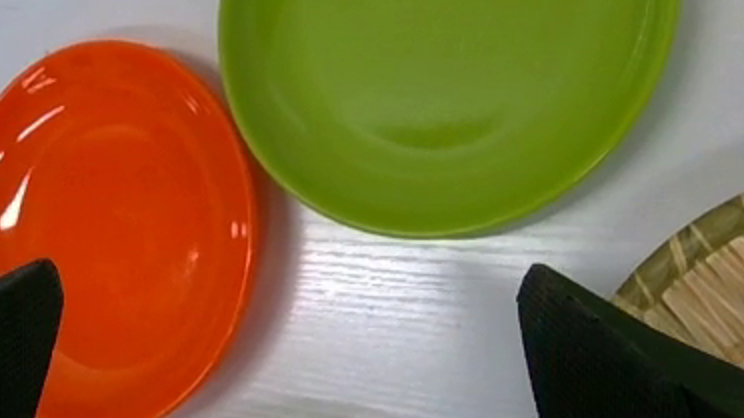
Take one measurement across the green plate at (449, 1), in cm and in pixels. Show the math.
Real size ≈ 14.8 cm
Opposite edges: (223, 4), (677, 4)
Apparent size = 677 - 223 = 454 px
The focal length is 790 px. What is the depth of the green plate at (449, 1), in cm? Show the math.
Depth = focal length · real size / apparent size = 790 · 14.8 / 454 = 25.8 cm
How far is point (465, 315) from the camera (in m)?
0.250
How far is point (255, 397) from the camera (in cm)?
27.9
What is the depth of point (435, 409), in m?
0.251
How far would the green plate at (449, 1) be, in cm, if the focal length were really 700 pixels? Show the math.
Depth = focal length · real size / apparent size = 700 · 14.8 / 454 = 22.8 cm
